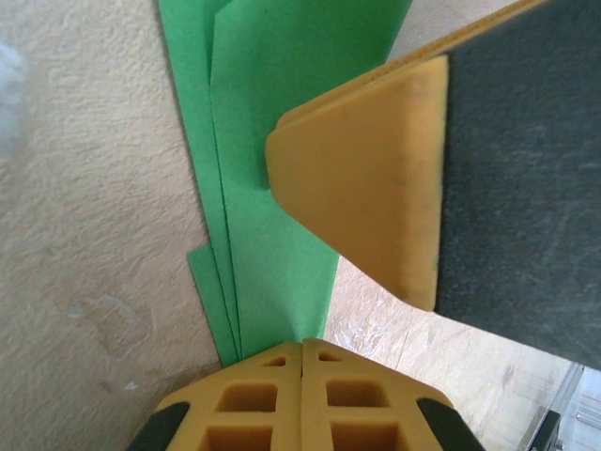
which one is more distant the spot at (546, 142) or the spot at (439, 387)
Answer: spot at (439, 387)
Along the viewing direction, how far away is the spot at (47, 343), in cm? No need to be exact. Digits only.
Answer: 6
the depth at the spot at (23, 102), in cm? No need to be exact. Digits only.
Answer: 5
